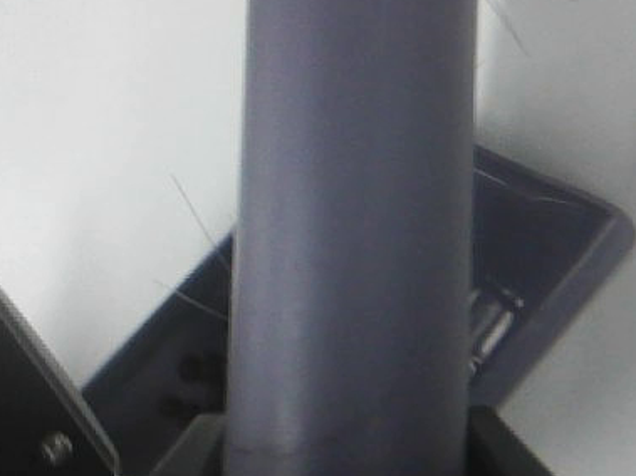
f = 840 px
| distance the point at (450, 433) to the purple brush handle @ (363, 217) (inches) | 1.0 |
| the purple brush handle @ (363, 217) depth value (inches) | 3.4 |
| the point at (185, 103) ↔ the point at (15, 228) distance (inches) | 3.9 |
